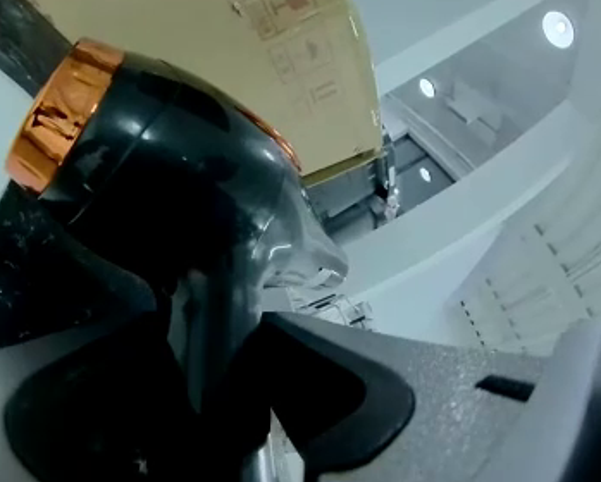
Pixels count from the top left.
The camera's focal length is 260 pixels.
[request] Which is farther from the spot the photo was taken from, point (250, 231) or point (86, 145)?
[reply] Point (250, 231)
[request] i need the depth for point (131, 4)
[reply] 14.9 cm
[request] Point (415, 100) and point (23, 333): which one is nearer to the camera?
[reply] Point (23, 333)
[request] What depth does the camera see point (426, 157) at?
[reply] 571.9 cm
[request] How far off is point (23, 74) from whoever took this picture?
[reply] 9.3 cm
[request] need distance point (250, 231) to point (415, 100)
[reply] 690.7 cm
